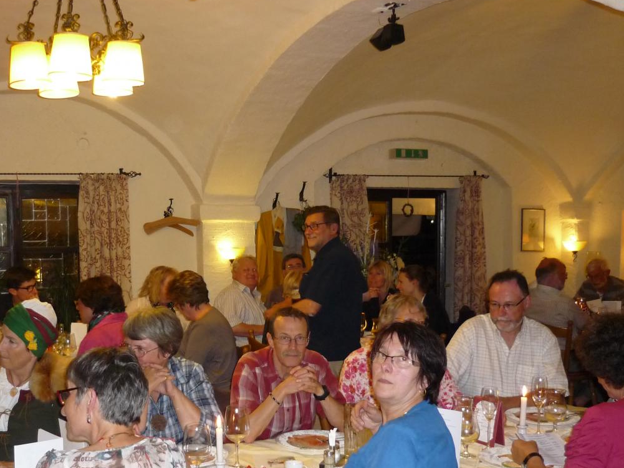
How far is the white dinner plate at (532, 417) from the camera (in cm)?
362.9
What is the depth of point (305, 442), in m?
3.23
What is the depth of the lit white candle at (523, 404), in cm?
329.3
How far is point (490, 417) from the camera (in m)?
3.12
